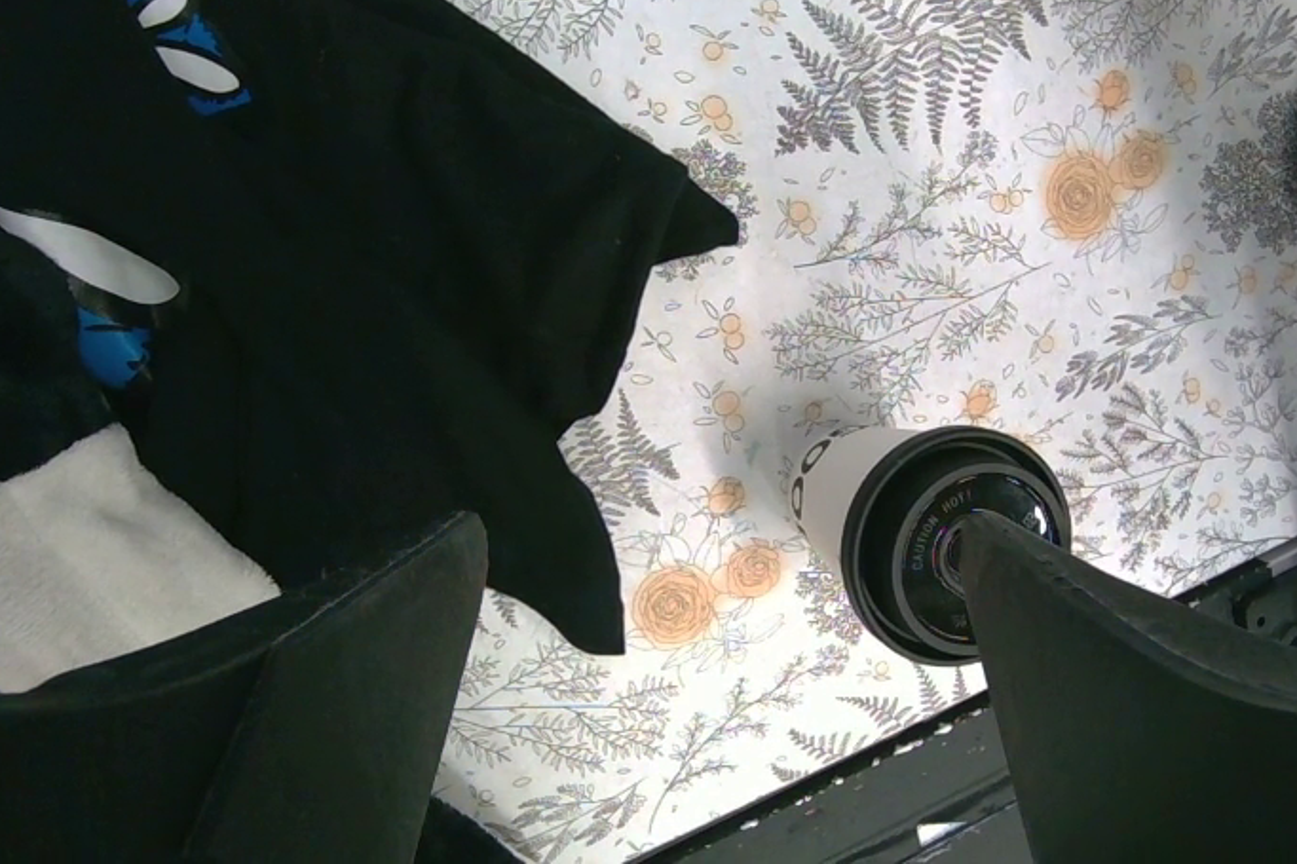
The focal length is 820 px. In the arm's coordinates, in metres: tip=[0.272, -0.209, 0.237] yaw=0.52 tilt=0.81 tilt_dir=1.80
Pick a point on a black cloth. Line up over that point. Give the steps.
Black cloth: at (407, 219)
Going straight down, the gripper lands at: (596, 415)
Gap right in the picture ≈ -0.070 m
Gap up in the picture ≈ 0.076 m
Picture right, in the arm's axes = (cos(yaw), sin(yaw)) = (cos(0.52), sin(0.52)) = (0.868, 0.497)
Picture up, in the arm's axes = (-sin(yaw), cos(yaw)) = (-0.497, 0.868)
Move = gap right * picture right + gap up * picture up = -0.070 * (0.868, 0.497) + 0.076 * (-0.497, 0.868) = (-0.099, 0.031) m
Goal = tip + move = (0.272, -0.209) + (-0.099, 0.031) = (0.173, -0.178) m
Distance to move = sqrt((-0.099)^2 + 0.031^2) = 0.104 m
Lined up to begin with (within 0.02 m)? 0.104 >= 0.02, so no
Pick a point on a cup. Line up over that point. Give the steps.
Cup: at (887, 483)
Going straight down, the gripper lands at: (596, 415)
Gap right in the picture ≈ 0.091 m
Gap up in the picture ≈ -0.018 m
Picture right, in the arm's axes = (cos(yaw), sin(yaw)) = (cos(0.52), sin(0.52)) = (0.868, 0.497)
Picture up, in the arm's axes = (-sin(yaw), cos(yaw)) = (-0.497, 0.868)
Move = gap right * picture right + gap up * picture up = 0.091 * (0.868, 0.497) + (-0.018) * (-0.497, 0.868) = (0.088, 0.030) m
Goal = tip + move = (0.272, -0.209) + (0.088, 0.030) = (0.360, -0.179) m
Distance to move = sqrt(0.088^2 + 0.030^2) = 0.093 m
Lined up to begin with (within 0.02 m)? 0.093 >= 0.02, so no
